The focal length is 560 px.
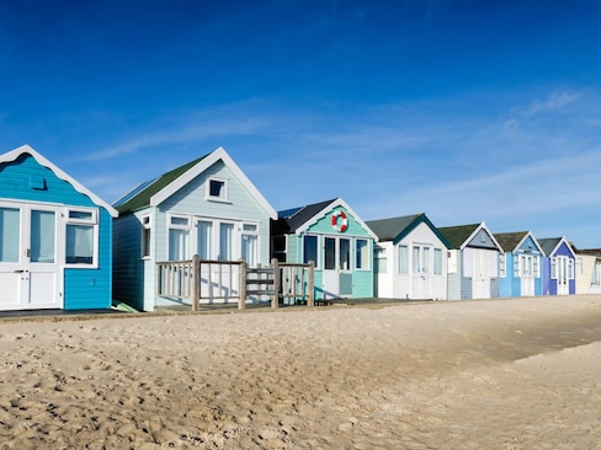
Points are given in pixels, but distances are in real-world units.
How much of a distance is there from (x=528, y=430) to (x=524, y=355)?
579cm

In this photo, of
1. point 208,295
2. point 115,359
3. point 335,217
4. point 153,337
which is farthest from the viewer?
point 335,217

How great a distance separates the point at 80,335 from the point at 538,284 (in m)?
31.0

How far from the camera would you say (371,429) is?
6.65 m

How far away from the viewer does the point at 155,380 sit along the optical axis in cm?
765

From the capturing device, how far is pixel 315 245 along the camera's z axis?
21.7 metres

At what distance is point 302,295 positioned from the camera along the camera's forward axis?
18.2 meters

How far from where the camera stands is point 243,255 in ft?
61.8

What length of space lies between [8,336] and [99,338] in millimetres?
1502

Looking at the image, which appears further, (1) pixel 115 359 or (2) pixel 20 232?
(2) pixel 20 232

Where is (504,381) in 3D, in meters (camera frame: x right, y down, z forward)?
(3.35, 2.59, 9.47)

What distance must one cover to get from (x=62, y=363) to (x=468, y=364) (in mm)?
7198

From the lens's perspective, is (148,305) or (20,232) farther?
(148,305)

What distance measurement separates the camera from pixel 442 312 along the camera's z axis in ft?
60.7

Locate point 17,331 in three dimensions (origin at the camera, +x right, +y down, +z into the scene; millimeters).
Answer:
(-5111, 1929, 9933)

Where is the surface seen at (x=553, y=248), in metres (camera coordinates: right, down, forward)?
(15.96, 1.52, 36.49)

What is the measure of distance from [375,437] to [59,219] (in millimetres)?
11382

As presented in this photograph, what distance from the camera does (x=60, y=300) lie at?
14.6 metres

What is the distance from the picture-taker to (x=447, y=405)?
7.88m

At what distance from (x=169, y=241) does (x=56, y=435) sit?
11.7 m

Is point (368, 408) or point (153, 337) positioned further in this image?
point (153, 337)

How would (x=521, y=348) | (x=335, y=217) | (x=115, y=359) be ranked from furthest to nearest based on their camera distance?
(x=335, y=217)
(x=521, y=348)
(x=115, y=359)

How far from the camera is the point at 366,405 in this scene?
7.61m
